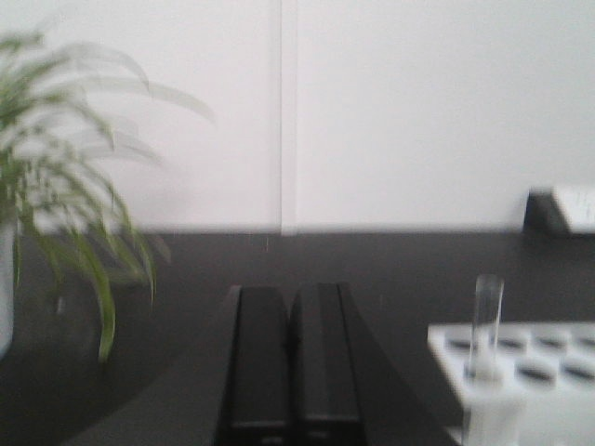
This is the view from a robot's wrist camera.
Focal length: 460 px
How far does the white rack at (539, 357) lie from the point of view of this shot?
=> 303 mm
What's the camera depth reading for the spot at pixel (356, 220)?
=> 848 mm
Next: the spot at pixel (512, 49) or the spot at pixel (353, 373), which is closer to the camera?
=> the spot at pixel (353, 373)
